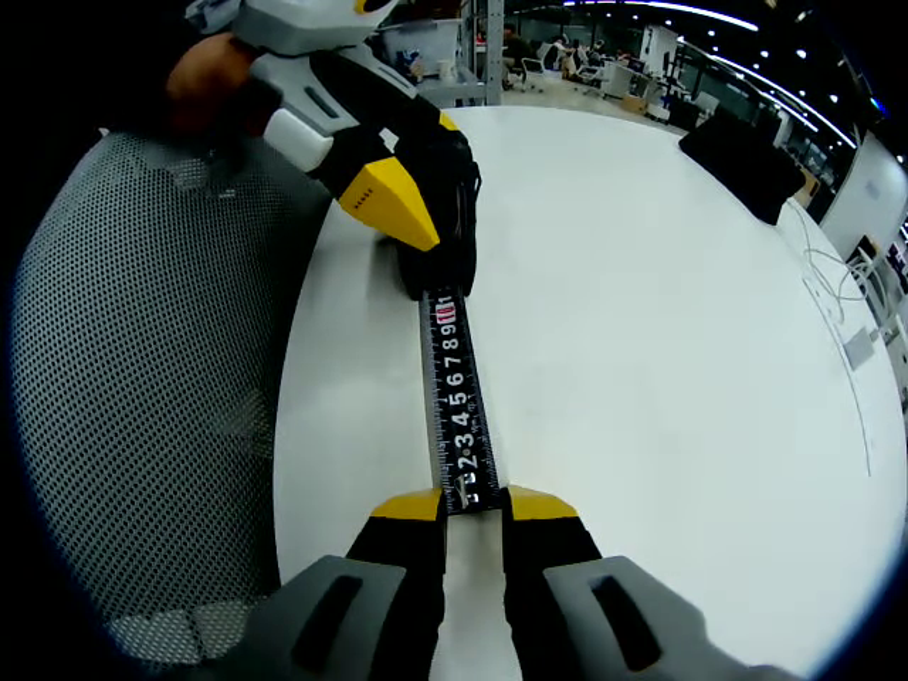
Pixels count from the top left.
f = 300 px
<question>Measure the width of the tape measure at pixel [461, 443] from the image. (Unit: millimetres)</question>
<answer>24 millimetres</answer>
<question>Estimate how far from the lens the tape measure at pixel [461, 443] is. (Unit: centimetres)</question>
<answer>12.5 centimetres</answer>
